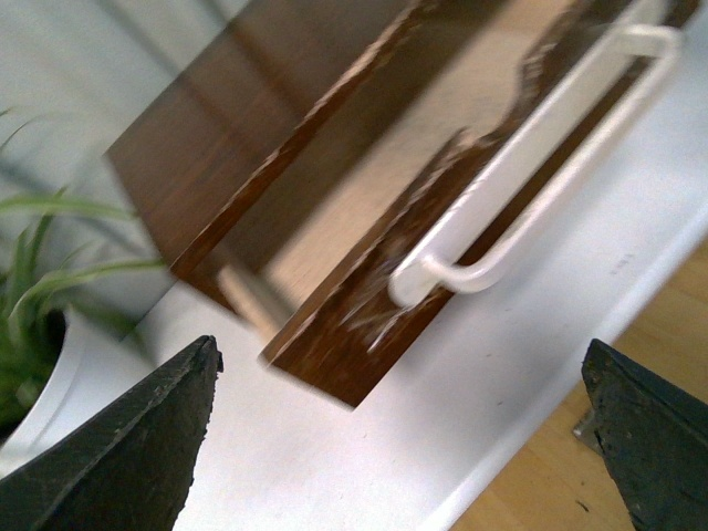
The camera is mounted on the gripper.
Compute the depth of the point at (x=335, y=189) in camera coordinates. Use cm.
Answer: about 30.2 centimeters
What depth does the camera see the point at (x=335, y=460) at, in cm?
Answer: about 35.9 centimeters
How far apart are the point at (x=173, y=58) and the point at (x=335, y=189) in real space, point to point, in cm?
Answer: about 30.1 centimeters
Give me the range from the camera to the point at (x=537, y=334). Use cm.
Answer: about 33.0 centimeters
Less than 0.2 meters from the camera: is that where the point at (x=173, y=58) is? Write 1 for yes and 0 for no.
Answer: 0
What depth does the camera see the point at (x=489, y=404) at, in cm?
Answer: about 32.1 centimeters
